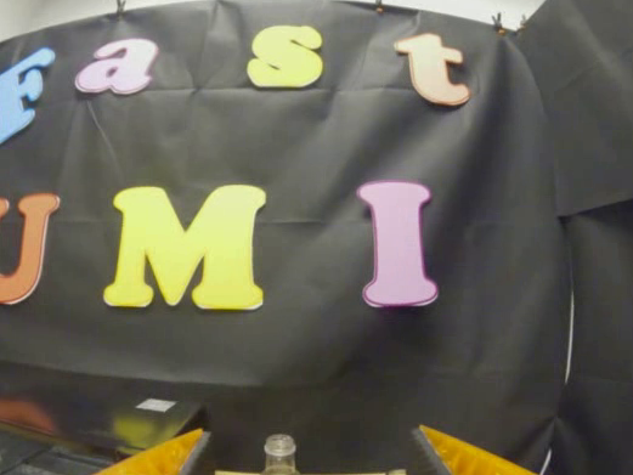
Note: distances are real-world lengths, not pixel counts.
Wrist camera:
Query: I'm wondering how far the spot at 529,86 is from the spot at 468,292.
Result: ~71.2 cm
Query: So how far away from us is the spot at 168,32 in this picture?
Result: The spot at 168,32 sits about 94.1 cm away.
Query: Please compute the straight-line distance between the spot at 168,32 and the spot at 325,7.
Result: Roughly 46.9 cm in a straight line.
Query: Would you say the spot at 325,7 or the spot at 9,180 is farther from the camera?
Result: Farther: the spot at 325,7
